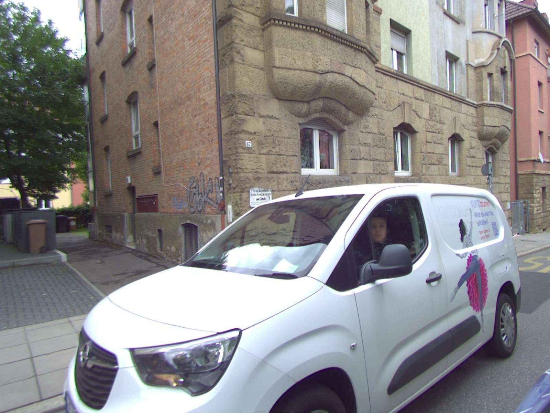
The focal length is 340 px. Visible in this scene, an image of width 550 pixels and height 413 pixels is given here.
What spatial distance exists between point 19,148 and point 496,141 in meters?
24.6

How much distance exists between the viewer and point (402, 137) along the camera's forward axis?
1225cm

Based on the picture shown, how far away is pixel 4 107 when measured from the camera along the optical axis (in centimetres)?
1498

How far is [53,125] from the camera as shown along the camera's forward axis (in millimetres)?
16100

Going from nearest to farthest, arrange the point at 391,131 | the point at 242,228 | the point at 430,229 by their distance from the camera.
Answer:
the point at 430,229 < the point at 242,228 < the point at 391,131

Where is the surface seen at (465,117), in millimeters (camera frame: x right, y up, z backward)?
(8099, 3601, -14223)

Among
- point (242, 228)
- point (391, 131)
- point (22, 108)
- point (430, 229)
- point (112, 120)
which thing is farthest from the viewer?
point (22, 108)

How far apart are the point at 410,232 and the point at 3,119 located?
1655 centimetres

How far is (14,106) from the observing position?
603 inches

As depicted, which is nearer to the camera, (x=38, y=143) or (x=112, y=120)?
(x=112, y=120)

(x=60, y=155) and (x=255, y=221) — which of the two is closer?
(x=255, y=221)

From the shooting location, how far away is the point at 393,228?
3036 millimetres

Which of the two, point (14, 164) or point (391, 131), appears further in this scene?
point (14, 164)

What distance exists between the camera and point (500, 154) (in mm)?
17092

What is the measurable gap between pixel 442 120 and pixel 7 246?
16164 mm

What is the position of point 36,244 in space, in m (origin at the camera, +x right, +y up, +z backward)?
(-6.70, -1.03, -9.79)

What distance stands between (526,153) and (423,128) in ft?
48.2

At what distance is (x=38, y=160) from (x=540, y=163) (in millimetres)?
28873

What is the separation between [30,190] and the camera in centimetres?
1747

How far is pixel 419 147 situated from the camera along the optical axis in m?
11.8

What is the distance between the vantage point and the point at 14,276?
7584 mm

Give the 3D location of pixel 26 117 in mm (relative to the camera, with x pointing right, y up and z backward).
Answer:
(-10428, 3605, -14560)

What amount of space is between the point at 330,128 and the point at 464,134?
8.18 meters
